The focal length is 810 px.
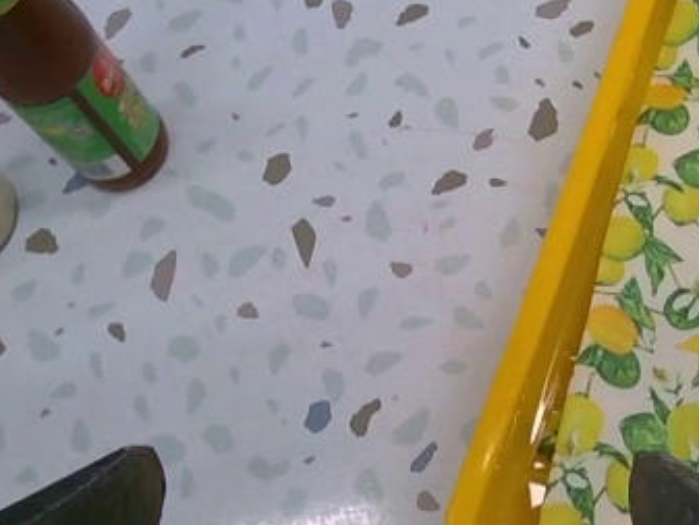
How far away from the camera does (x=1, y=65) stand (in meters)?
0.355

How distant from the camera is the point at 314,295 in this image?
40.3cm

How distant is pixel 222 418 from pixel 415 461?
95mm

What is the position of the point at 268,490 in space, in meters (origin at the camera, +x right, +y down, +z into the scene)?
(-0.037, 0.105, 0.369)

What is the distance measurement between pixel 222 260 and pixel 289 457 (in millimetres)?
109

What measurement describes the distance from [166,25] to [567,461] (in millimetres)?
337

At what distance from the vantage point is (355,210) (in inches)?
16.40

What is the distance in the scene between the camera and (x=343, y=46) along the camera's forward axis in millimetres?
458

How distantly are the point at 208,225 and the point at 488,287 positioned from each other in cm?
14.9

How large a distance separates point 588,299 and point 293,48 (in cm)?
22.2

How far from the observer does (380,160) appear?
0.425 metres

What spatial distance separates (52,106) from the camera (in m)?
0.379

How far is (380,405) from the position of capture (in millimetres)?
374

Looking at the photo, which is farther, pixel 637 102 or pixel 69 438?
pixel 69 438

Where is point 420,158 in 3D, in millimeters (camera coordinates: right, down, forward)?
(37, -53, 421)

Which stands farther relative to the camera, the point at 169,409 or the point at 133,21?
the point at 133,21

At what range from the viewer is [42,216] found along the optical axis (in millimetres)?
454

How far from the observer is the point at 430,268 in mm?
396

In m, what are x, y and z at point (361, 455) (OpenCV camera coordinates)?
(0.006, 0.088, 0.367)

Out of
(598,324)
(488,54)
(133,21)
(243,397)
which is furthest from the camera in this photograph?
(133,21)

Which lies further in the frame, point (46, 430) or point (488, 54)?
point (488, 54)

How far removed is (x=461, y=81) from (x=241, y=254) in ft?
0.480

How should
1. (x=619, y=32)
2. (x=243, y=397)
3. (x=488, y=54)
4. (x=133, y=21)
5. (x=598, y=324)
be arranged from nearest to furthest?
1. (x=598, y=324)
2. (x=619, y=32)
3. (x=243, y=397)
4. (x=488, y=54)
5. (x=133, y=21)
